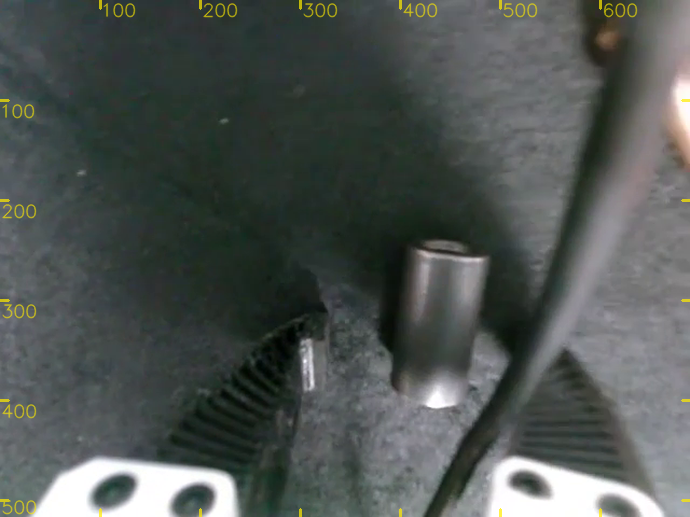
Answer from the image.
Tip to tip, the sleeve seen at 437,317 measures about 3.4 cm.
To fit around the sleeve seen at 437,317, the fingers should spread 1.6 cm.
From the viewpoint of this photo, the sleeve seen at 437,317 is 9.6 cm away.
